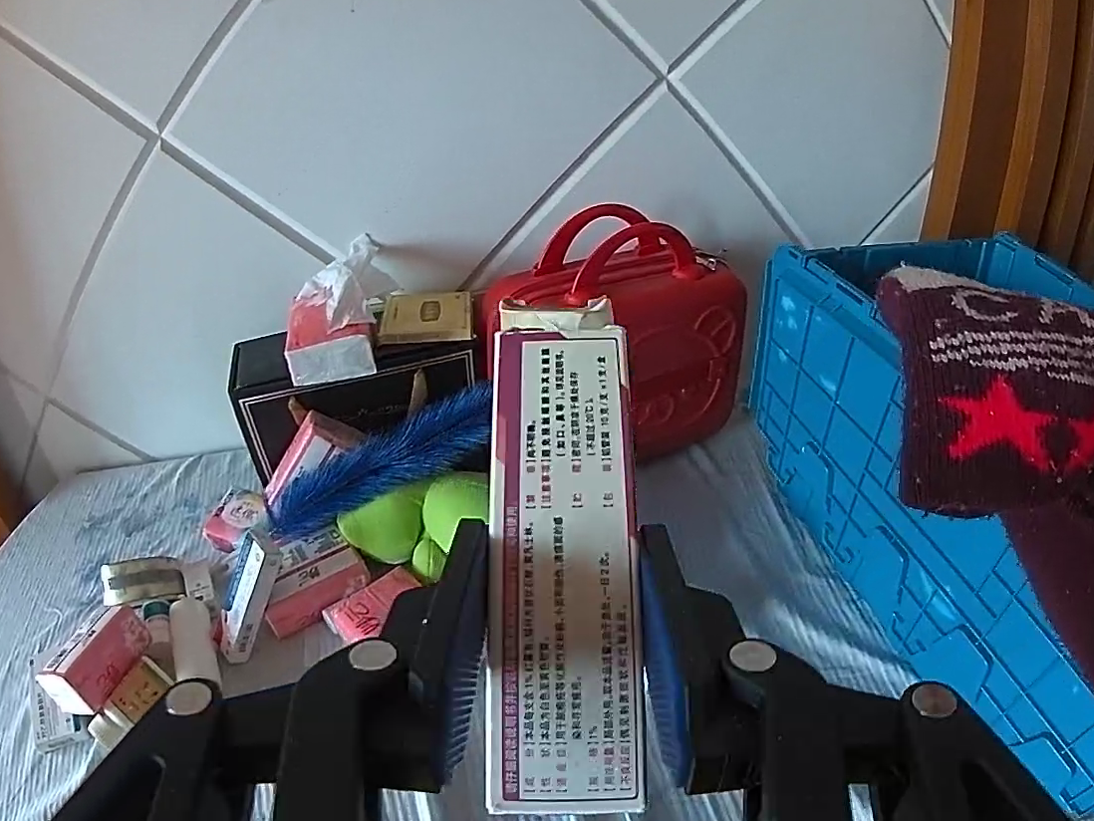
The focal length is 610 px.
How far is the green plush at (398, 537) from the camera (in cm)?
60.1
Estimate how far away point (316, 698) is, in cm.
6.9
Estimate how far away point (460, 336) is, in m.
0.646
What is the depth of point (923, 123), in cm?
76.1
